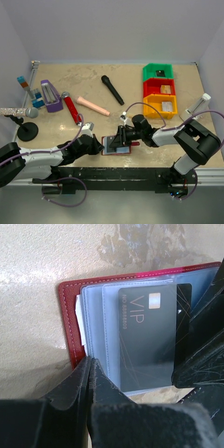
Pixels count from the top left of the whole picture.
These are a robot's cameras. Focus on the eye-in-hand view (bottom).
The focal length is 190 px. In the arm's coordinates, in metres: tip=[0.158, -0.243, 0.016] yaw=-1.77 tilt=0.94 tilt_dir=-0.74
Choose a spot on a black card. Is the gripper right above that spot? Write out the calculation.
Black card: at (148, 334)
Spot straight below the gripper: (86, 360)
Offset right in the picture ≈ 0.034 m
Offset up in the picture ≈ 0.021 m
Picture right, in the arm's axes = (cos(yaw), sin(yaw)) = (cos(-1.77), sin(-1.77)) = (-0.198, -0.980)
Picture up, in the arm's axes = (-sin(yaw), cos(yaw)) = (0.980, -0.198)
Move = offset right * picture right + offset up * picture up = 0.034 * (-0.198, -0.980) + 0.021 * (0.980, -0.198) = (0.014, -0.037) m
Target = tip + move = (0.158, -0.243) + (0.014, -0.037) = (0.172, -0.280) m
Length of the move = sqrt(0.014^2 + (-0.037)^2) = 0.040 m
Lined up (within 0.02 m)? 0.040 >= 0.02, so no
